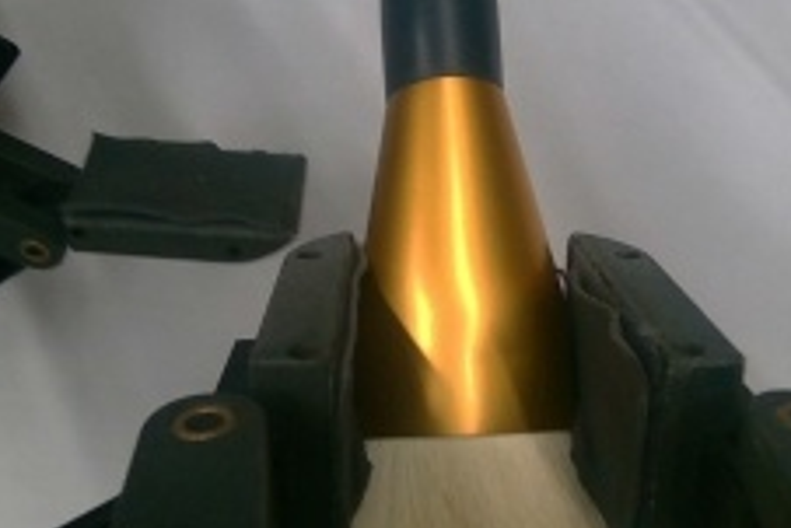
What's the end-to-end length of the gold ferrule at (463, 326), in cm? 4.5 cm
